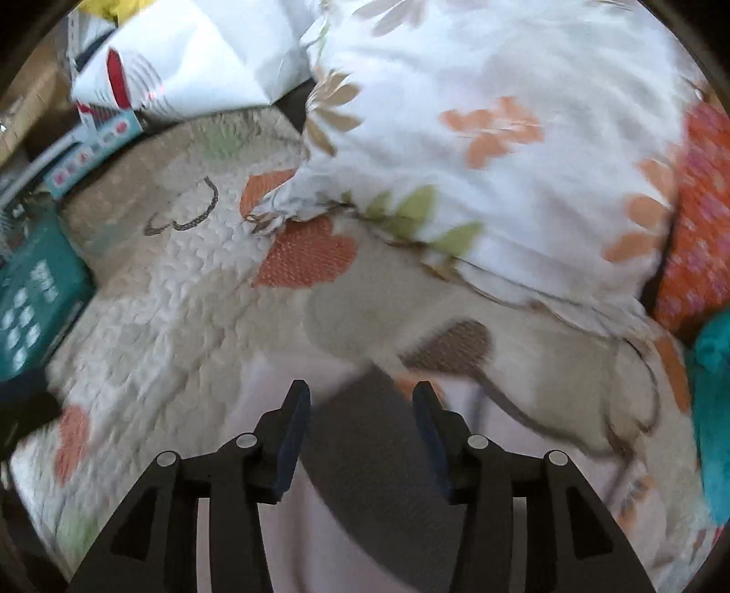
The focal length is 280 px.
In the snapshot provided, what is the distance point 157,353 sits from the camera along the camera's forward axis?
0.186 metres

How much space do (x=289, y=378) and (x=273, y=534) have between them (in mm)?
109

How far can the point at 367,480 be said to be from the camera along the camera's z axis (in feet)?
0.491

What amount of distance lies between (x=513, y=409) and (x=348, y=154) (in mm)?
251

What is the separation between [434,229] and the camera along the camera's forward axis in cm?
21.4

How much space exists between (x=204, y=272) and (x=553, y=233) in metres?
0.297

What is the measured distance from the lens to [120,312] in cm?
20.4

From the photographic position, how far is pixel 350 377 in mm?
186

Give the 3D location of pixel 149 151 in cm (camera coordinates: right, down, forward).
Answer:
(-34.5, -26.4, 30.0)

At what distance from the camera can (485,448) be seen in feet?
0.229

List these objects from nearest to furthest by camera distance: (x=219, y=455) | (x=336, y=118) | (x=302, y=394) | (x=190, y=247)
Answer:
(x=219, y=455)
(x=302, y=394)
(x=336, y=118)
(x=190, y=247)

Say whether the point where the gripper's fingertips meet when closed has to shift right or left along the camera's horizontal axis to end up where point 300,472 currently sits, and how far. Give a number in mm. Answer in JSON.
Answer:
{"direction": "left", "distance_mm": 39}

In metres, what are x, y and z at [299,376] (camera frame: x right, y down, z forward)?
(-0.042, 0.043, 0.186)

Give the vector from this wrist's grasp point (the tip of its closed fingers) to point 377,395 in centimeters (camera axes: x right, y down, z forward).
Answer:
(1.0, 1.7, 4.9)

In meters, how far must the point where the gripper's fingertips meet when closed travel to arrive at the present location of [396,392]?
0.056

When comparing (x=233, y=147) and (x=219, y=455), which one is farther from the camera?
(x=233, y=147)

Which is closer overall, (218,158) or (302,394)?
(302,394)

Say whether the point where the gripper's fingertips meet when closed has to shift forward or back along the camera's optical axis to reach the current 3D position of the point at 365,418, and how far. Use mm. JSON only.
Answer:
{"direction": "forward", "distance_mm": 41}

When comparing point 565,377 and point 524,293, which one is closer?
point 565,377

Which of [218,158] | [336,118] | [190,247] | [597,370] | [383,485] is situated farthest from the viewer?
[218,158]

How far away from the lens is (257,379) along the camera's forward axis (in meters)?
0.185

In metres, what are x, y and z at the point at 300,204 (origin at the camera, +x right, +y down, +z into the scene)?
(-0.057, -0.103, 0.246)

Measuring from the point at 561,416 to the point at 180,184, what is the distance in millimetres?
514

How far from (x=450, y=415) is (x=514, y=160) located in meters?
0.171

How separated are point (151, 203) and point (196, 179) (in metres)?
0.075

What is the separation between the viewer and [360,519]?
13.6 centimetres

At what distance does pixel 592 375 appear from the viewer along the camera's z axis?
0.550 feet
